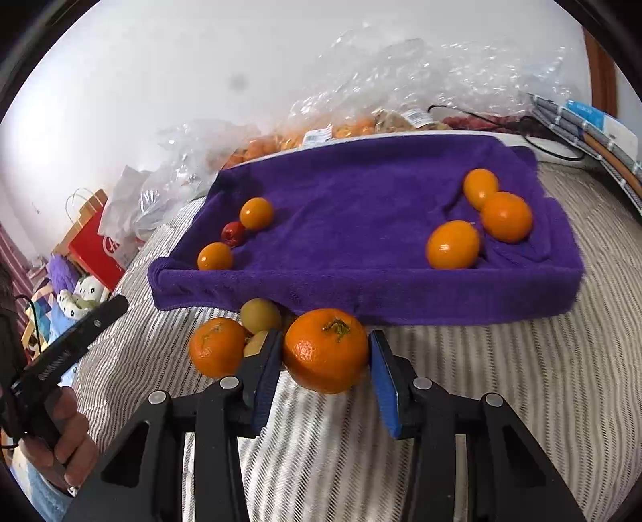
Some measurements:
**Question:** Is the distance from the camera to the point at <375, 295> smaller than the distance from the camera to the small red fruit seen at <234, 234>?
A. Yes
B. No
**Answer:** A.

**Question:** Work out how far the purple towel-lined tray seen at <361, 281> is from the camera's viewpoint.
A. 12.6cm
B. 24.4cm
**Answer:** A.

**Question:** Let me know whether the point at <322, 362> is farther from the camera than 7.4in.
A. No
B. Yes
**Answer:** A.

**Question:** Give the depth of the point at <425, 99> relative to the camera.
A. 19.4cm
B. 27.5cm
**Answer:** B.

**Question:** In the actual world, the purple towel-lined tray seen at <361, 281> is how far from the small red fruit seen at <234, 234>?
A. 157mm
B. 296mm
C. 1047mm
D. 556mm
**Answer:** A.

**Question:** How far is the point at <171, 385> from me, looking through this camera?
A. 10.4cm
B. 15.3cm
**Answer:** B.

